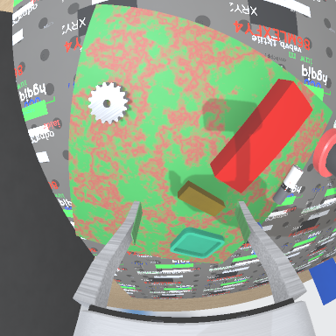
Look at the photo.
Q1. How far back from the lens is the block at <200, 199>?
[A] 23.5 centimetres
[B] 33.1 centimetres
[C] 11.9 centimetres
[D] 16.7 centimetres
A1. A

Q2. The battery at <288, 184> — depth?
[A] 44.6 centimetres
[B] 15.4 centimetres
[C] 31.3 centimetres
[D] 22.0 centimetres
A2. D

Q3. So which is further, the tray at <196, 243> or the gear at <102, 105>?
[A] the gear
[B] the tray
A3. B

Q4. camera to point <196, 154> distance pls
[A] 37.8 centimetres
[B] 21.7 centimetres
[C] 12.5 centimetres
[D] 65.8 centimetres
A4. B

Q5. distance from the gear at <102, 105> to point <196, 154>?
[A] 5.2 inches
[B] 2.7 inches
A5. A

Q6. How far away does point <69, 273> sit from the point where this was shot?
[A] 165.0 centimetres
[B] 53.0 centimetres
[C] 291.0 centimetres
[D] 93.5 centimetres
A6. B

